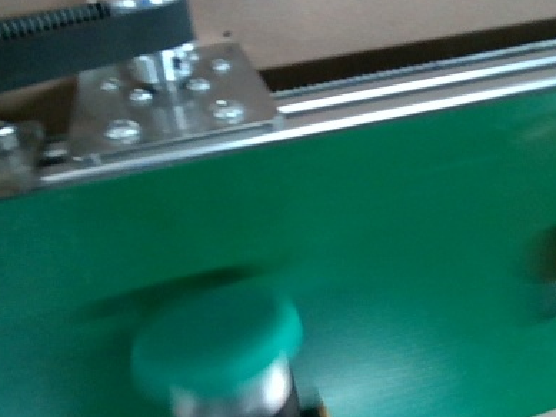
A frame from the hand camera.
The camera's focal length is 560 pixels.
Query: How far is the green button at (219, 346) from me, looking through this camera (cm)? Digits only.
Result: 12.6
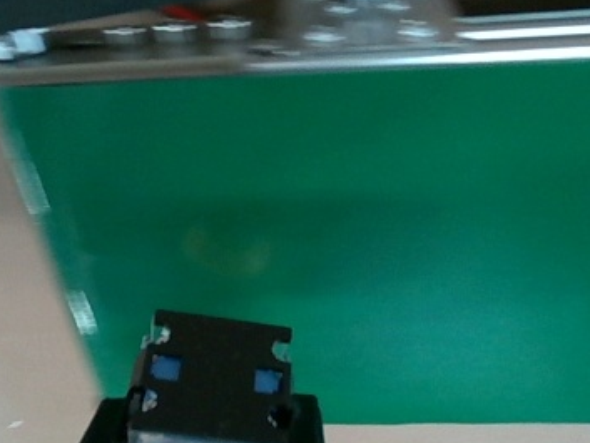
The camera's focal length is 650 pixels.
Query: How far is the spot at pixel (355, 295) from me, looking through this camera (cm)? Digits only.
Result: 21.3
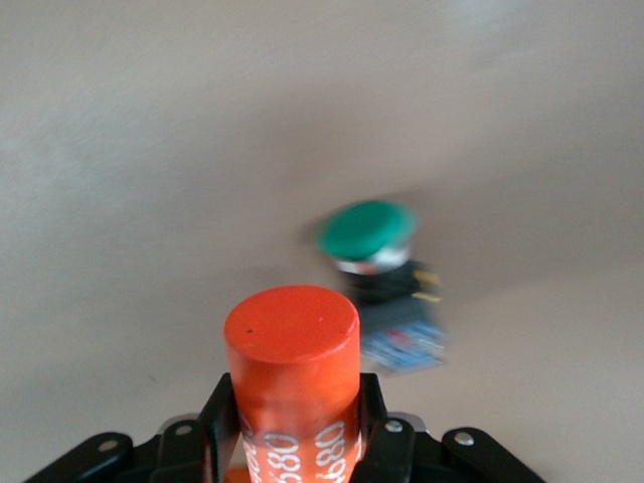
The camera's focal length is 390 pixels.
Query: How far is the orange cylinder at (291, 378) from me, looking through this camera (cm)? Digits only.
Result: 11.5
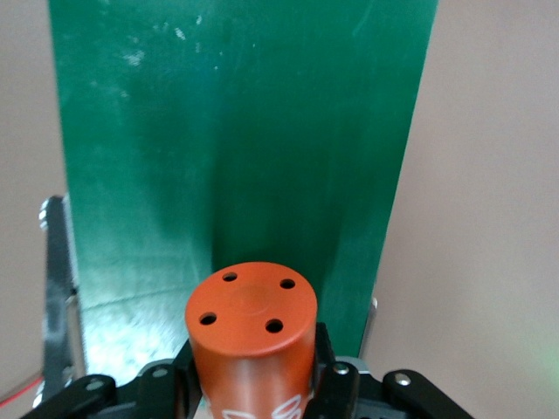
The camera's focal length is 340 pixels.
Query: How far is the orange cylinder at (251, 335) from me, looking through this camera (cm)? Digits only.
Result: 10.3
